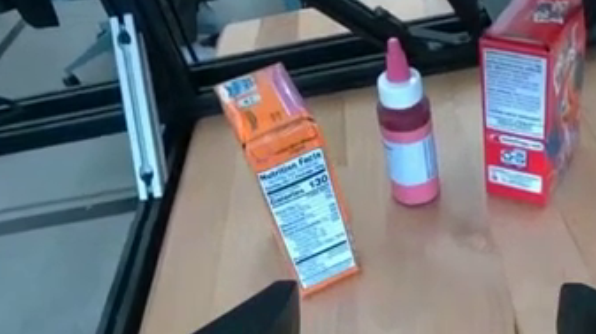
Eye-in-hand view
**Question:** Which side should I shove the pink cap at 398,62 from, left or right, so it slides out of the frame across the more distant side edge?
**Answer:** Right.

**Question:** If the red cereal box at 529,73 were knocked straight sideways toward the farther of the photo's left and right edges, which edge would it head for, left or right?
**Answer:** Left.

